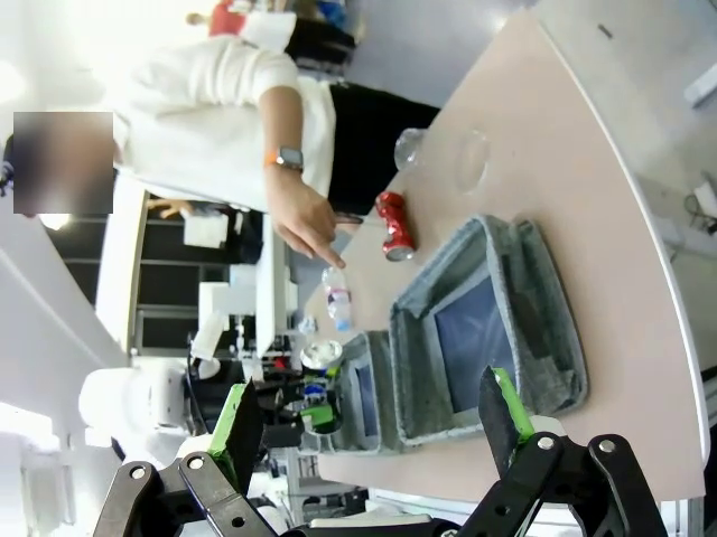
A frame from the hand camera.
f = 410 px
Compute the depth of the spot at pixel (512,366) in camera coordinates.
46 cm, roughly.
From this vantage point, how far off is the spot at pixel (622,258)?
Around 33 cm.
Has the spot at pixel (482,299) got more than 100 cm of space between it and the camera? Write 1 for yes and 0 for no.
0
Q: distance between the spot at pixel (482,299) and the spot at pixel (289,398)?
Around 28 cm, point to point.
